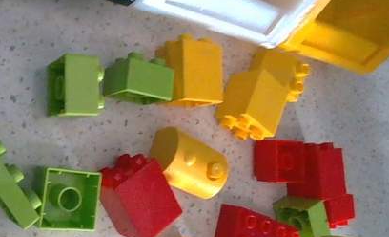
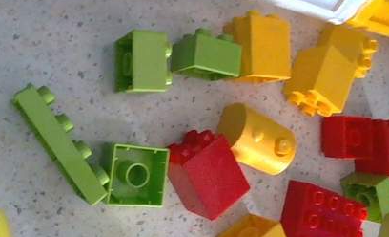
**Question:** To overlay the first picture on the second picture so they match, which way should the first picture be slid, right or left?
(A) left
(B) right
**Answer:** B

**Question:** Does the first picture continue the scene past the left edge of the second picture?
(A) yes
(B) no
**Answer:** B

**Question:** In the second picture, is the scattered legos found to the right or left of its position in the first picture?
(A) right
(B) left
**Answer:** A

